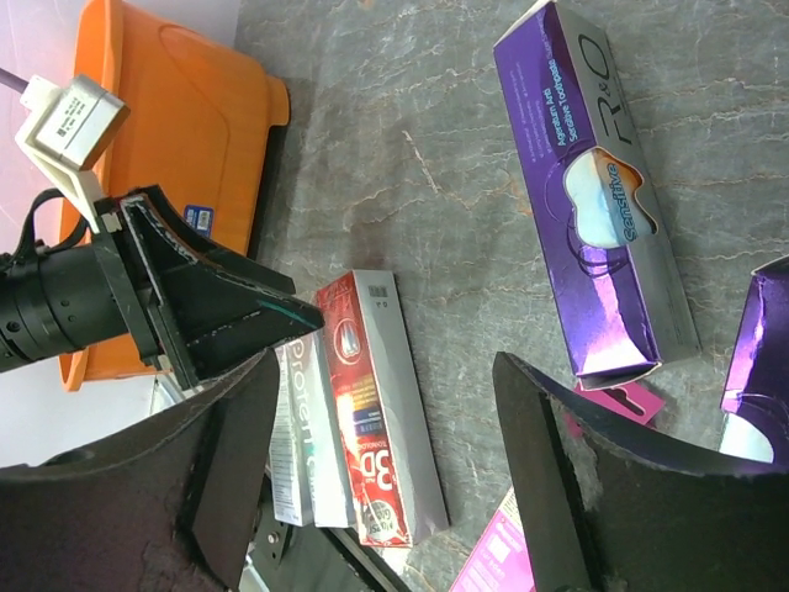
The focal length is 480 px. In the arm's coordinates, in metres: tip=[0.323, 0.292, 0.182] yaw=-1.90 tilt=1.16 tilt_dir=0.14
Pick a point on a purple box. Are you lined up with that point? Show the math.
Purple box: pixel (757, 394)
Going straight down, the gripper lands at: (564, 354)
Gap right in the picture ~ 0.076 m
Gap up in the picture ~ -0.013 m
Picture right, in the arm's axes = (cos(yaw), sin(yaw)) = (cos(-1.90), sin(-1.90)) = (-0.323, -0.946)
Picture up, in the arm's axes = (-sin(yaw), cos(yaw)) = (0.946, -0.323)
Move = gap right * picture right + gap up * picture up = 0.076 * (-0.323, -0.946) + (-0.013) * (0.946, -0.323) = (-0.037, -0.068) m
New position = tip + move = (0.323, 0.292) + (-0.037, -0.068) = (0.286, 0.224) m
Distance to move = sqrt((-0.037)**2 + (-0.068)**2) = 0.077 m
Lined up (within 0.02 m)? 0.077 >= 0.02, so no
